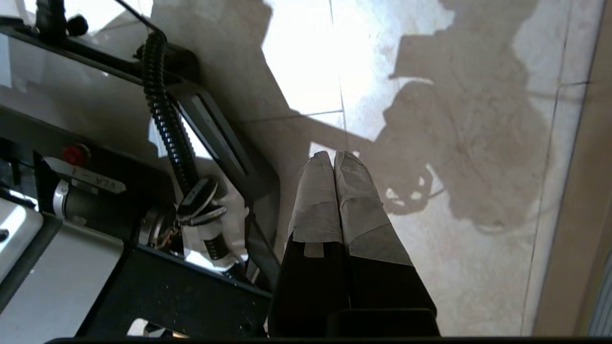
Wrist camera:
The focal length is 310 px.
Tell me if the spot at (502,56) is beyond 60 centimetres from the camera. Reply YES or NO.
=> NO
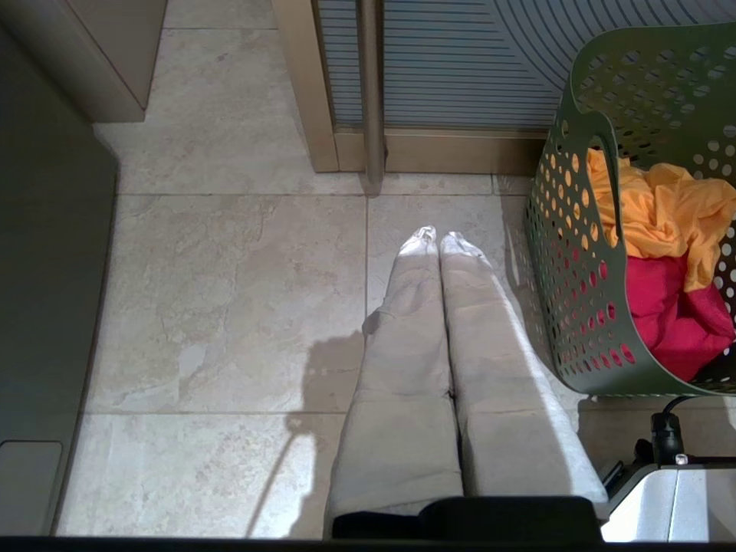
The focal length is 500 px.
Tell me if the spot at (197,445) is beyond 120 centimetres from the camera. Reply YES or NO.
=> NO
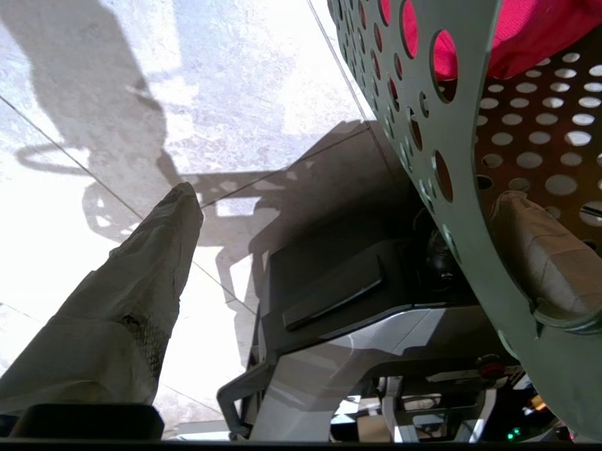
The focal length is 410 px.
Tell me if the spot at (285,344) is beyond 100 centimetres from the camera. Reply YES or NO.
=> NO
